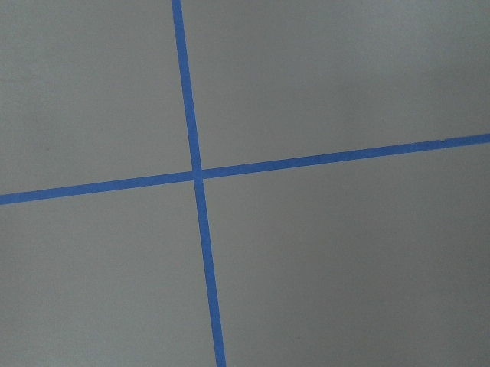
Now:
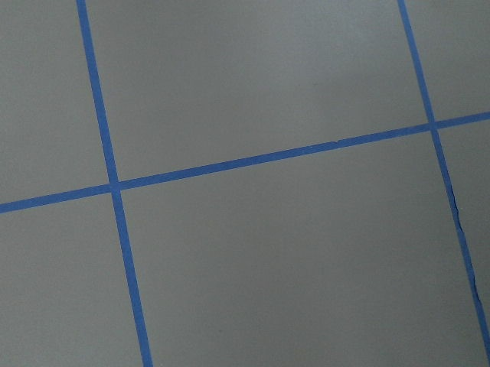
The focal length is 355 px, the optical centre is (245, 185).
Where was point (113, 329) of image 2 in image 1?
[188, 324]
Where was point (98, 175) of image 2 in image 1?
[180, 162]
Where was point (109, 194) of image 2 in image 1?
[191, 182]
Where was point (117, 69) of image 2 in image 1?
[207, 47]
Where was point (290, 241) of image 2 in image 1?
[382, 249]
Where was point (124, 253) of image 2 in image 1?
[203, 246]
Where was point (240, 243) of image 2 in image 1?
[326, 246]
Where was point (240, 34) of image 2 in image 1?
[343, 12]
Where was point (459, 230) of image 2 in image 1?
out of view
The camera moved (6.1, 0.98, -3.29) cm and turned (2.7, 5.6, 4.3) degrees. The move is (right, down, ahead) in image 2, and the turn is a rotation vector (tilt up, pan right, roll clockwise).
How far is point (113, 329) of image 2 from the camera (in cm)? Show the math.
Same point in image 1: (188, 324)
Lens distortion: small
Without the rotation = (188, 324) rotated by (-2.7, -5.6, -4.3) degrees = (162, 352)
Disparity in x = 162 − 113 = 49 px
Pixels from centre = 162 − 245 = -83 px
Depth = (focal length × move right − pixels from centre × move ahead) ÷ disparity = (355 × 6.1 − (-83) × (-3.29)) ÷ 49 = (2165.5 − 273.07) ÷ 49 = 1892.43 ÷ 49 = 38.6 cm
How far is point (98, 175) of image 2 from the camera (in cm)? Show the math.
Same point in image 1: (180, 162)
Lens distortion: small
Without the rotation = (180, 162) rotated by (-2.7, -5.6, -4.3) degrees = (143, 185)
Disparity in x = 143 − 98 = 45 px
Pixels from centre = 143 − 245 = -102 px
Depth = (focal length × move right − pixels from centre × move ahead) ÷ disparity = (355 × 6.1 − (-102) × (-3.29)) ÷ 45 = (2165.5 − 335.58) ÷ 45 = 1829.92 ÷ 45 = 40.7 cm
